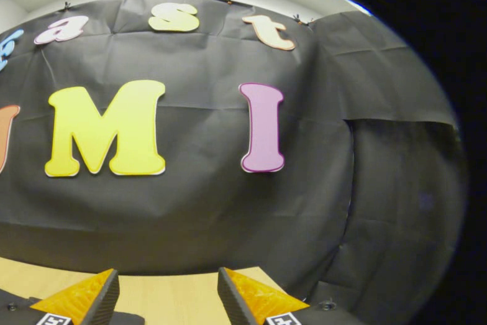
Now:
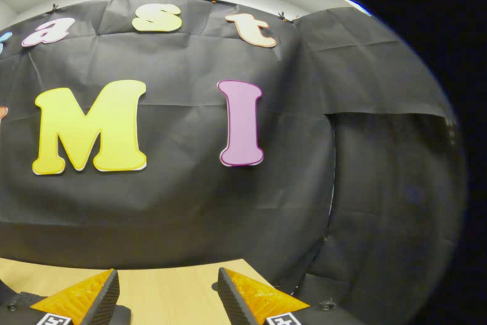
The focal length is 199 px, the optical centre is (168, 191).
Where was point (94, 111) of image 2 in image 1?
[110, 112]
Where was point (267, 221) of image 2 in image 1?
[285, 229]
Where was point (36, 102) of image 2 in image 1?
[49, 101]
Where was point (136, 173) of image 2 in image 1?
[154, 178]
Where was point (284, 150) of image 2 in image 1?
[303, 156]
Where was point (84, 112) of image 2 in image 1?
[100, 112]
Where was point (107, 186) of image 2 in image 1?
[123, 190]
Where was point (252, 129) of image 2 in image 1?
[274, 134]
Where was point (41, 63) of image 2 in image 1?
[55, 61]
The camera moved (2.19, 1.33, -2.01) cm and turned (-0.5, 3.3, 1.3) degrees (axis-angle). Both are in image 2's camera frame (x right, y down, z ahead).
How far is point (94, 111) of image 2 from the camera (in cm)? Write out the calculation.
Same point in image 1: (110, 112)
Lens distortion: too large to triangulate
Depth ≈ 55.2 cm
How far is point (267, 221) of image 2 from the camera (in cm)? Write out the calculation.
Same point in image 1: (285, 229)
Lens distortion: too large to triangulate
Depth ≈ 66.9 cm
